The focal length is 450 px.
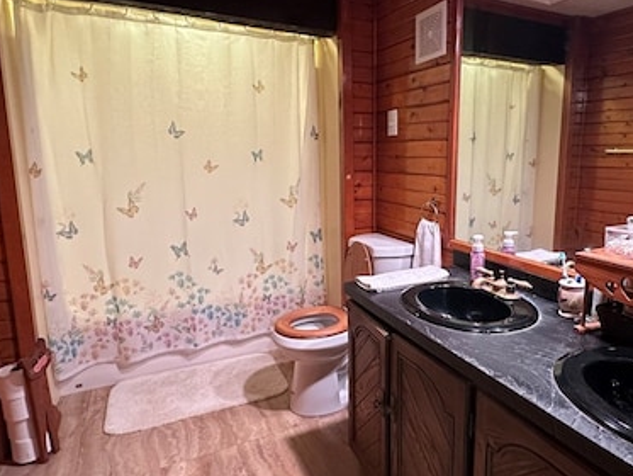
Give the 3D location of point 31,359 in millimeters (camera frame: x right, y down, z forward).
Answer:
(-1175, 506, 2131)

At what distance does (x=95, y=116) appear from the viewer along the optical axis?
2.41 meters

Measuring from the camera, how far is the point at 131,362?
2.76m

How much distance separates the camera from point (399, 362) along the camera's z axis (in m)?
1.44

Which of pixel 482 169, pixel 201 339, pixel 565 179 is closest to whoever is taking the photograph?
pixel 565 179

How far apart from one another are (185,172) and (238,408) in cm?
129

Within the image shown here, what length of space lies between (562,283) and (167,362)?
230 cm

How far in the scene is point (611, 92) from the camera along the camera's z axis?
1.30m

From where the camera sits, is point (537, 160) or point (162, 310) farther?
point (162, 310)

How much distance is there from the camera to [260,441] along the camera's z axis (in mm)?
2187

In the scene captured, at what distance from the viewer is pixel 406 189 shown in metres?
2.42

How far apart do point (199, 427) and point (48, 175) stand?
4.64 ft

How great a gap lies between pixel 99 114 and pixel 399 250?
5.42 ft

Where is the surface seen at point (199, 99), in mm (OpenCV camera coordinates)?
(-610, -757, 2542)

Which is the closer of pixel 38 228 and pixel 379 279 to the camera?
pixel 379 279

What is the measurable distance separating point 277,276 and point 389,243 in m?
0.83

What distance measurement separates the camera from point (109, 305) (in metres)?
2.63

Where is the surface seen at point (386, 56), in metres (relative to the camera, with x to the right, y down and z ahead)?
(0.41, -1.03, 2.49)

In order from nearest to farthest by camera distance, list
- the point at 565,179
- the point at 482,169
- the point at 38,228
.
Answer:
1. the point at 565,179
2. the point at 482,169
3. the point at 38,228

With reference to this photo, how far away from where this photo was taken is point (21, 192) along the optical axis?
2231mm

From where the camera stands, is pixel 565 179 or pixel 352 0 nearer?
pixel 565 179

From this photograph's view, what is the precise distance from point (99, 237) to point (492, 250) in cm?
199

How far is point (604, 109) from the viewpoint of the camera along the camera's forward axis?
1.33 m
